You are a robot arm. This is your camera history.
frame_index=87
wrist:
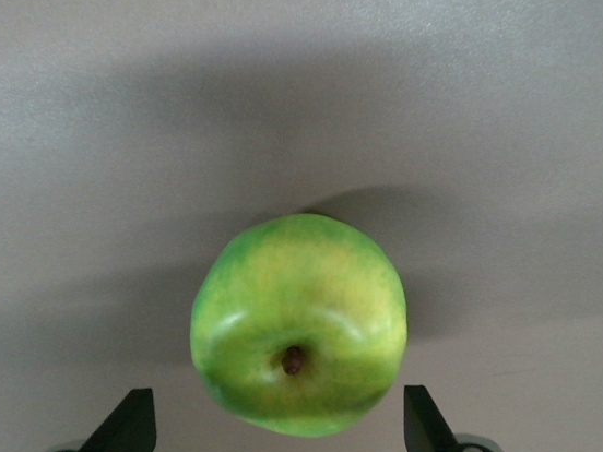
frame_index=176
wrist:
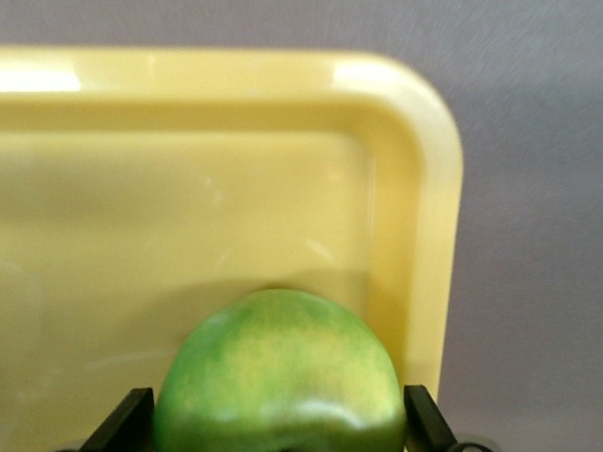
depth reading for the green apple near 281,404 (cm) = 11
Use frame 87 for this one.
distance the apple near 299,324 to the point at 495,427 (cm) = 16
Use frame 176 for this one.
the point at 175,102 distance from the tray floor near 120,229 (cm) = 6
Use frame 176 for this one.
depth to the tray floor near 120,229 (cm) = 15
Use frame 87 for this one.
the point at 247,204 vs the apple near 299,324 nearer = apple near 299,324
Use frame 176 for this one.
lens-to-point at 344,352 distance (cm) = 12
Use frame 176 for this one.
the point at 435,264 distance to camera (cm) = 14
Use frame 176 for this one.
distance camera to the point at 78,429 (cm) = 17
